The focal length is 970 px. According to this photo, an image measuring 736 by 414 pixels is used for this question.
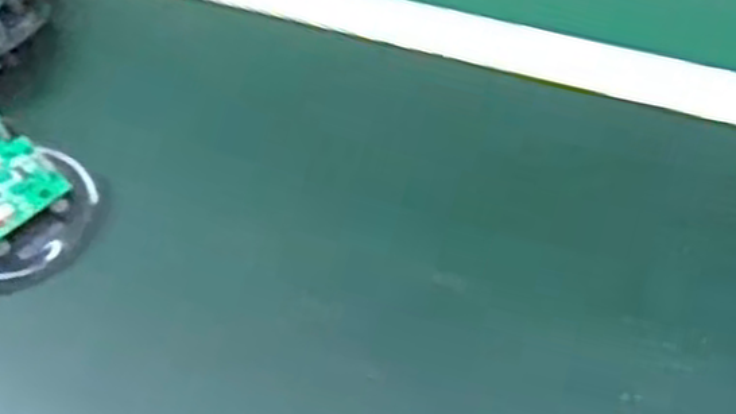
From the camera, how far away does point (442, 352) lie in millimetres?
468

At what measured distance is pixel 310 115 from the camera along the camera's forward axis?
0.608m

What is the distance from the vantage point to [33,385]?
1.571 ft

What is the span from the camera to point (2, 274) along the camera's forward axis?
1.718 feet

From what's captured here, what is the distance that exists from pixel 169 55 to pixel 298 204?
14.2cm

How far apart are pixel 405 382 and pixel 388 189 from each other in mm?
140

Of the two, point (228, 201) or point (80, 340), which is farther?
point (228, 201)

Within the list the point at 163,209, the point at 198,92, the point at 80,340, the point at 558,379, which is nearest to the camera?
the point at 558,379

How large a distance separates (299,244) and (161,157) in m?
0.106

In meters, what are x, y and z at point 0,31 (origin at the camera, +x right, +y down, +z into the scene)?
(-0.225, -0.107, 0.612)

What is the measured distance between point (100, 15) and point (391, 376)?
32.3cm

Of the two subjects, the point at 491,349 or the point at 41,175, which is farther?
the point at 41,175

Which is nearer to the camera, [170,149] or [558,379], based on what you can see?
[558,379]

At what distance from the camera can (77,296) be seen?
0.512 meters

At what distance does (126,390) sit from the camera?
469mm

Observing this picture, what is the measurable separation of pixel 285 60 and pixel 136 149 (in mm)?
113

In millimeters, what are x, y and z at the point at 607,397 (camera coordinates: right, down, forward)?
(108, 86, 432)

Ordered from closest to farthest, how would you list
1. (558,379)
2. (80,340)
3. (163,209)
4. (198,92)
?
(558,379) → (80,340) → (163,209) → (198,92)

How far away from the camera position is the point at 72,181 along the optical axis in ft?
1.763

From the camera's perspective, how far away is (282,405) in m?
0.454

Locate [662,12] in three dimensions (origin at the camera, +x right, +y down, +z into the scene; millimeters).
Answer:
(328, -216, 1067)

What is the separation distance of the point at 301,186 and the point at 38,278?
149 millimetres

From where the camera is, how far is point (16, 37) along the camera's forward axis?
24.21 inches
